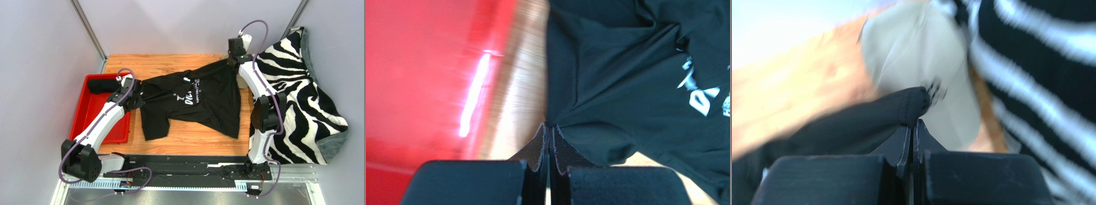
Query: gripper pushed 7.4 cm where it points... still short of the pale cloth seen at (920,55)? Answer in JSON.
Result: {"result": true}
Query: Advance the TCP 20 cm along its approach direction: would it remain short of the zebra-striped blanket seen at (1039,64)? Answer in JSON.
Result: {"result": false}
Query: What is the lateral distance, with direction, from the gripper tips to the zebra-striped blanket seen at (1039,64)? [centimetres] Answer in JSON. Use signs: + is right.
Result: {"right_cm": 14.6}
